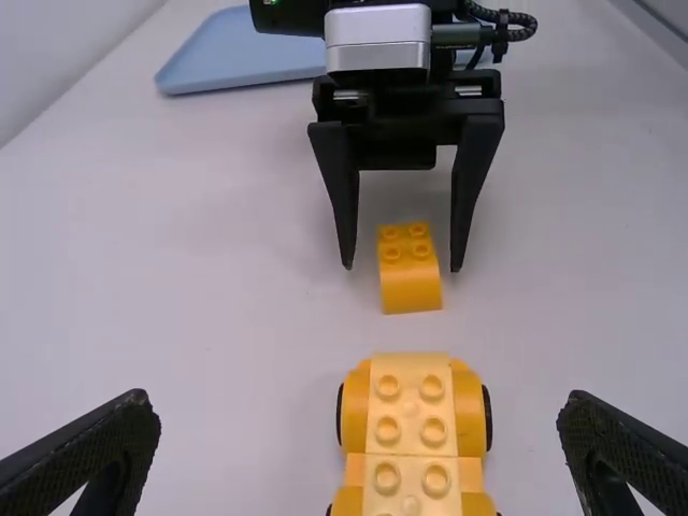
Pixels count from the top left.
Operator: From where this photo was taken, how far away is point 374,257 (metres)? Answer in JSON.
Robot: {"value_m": 0.260}
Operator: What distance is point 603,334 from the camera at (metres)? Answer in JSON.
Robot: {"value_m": 0.206}
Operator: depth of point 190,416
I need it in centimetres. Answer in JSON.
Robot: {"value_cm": 20.3}
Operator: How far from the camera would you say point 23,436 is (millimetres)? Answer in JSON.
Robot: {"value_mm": 206}
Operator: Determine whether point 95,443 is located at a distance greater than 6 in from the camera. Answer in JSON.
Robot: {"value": false}
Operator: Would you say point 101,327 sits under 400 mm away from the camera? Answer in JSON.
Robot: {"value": true}
